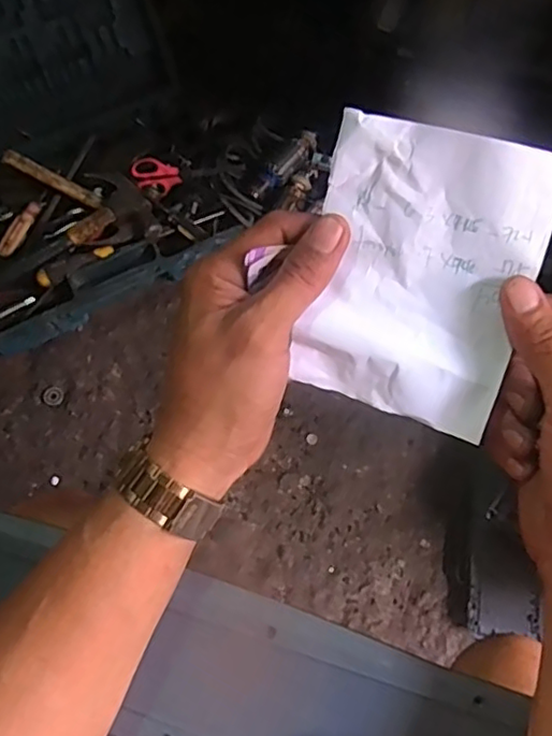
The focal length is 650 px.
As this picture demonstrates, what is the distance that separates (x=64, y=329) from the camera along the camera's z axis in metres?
0.928

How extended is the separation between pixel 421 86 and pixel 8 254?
2.033 feet

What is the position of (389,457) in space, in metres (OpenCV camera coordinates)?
(0.146, 0.115, 0.835)

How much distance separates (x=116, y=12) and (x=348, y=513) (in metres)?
0.782

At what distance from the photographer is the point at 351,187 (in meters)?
0.287

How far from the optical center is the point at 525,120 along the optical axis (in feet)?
2.557

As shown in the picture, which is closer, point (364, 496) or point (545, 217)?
point (545, 217)

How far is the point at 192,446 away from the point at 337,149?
14.6 centimetres

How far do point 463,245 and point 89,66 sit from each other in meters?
0.866

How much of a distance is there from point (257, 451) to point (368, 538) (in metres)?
0.518

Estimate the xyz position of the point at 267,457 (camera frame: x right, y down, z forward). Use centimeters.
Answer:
(-1.0, 11.7, 85.5)

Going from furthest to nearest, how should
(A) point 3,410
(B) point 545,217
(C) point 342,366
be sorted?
(A) point 3,410 > (C) point 342,366 > (B) point 545,217

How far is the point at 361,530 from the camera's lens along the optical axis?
80.0 centimetres

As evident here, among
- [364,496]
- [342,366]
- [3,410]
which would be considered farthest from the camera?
[3,410]

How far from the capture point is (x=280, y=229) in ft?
0.971

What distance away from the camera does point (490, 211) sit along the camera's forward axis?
0.913 ft

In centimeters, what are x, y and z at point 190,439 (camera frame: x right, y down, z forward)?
(-3.8, 3.2, 29.3)

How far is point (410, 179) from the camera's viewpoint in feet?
0.919

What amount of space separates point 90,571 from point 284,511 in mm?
548

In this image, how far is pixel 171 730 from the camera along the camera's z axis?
32.5 centimetres

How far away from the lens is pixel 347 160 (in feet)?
0.922

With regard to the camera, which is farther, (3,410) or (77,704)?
(3,410)

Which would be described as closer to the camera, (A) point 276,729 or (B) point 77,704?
(B) point 77,704
